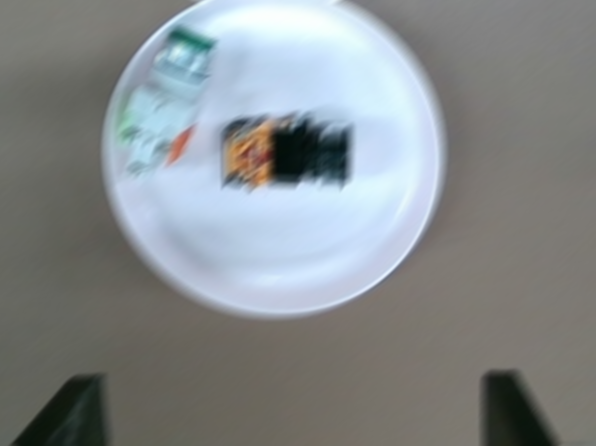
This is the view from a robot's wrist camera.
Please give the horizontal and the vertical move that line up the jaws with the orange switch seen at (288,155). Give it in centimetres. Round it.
1 centimetre to the left and 4 centimetres up should do it.
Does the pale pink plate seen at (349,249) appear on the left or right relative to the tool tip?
Hmm, right.
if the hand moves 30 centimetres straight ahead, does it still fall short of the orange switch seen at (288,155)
no
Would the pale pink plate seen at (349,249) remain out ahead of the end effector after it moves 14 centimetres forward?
yes
